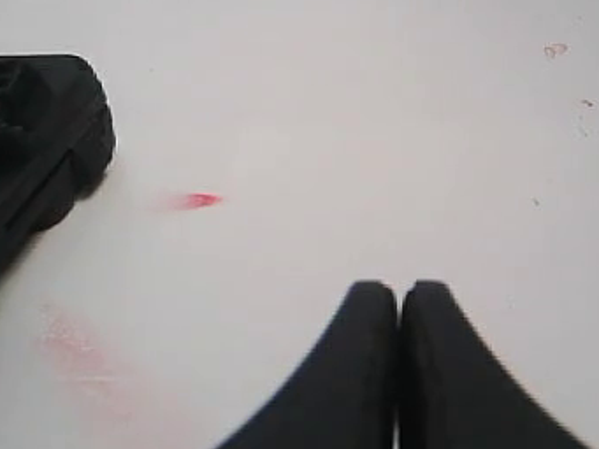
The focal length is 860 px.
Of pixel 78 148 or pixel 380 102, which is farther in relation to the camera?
pixel 380 102

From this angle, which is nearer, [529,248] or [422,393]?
[422,393]

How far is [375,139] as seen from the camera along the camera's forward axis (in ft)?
1.62

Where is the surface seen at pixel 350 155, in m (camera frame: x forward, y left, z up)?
(0.484, -0.028, 0.039)

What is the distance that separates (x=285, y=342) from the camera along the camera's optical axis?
1.251 ft

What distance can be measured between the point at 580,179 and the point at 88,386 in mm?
256

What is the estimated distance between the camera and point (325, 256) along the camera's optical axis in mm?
421

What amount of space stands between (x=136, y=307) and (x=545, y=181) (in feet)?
0.70

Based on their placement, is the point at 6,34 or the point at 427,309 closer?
the point at 427,309

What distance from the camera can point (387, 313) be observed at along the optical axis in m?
0.11

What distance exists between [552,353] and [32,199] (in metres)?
0.25

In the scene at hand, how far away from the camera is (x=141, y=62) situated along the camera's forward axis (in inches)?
23.75

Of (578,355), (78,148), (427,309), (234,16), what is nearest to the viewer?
(427,309)

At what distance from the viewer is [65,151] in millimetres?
438

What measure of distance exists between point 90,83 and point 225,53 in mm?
153

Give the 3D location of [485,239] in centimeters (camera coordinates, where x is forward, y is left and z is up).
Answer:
(41.4, -9.0, -0.8)

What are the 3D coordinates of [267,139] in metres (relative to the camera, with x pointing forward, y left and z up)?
(0.507, 0.019, 0.050)

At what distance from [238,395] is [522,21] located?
1.155ft

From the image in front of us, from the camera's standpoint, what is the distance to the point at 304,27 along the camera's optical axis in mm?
617

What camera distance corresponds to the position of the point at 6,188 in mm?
397

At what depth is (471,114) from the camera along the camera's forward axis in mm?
501

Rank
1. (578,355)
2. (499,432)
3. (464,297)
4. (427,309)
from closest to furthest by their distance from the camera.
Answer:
(499,432), (427,309), (578,355), (464,297)

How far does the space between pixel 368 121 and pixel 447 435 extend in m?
0.44
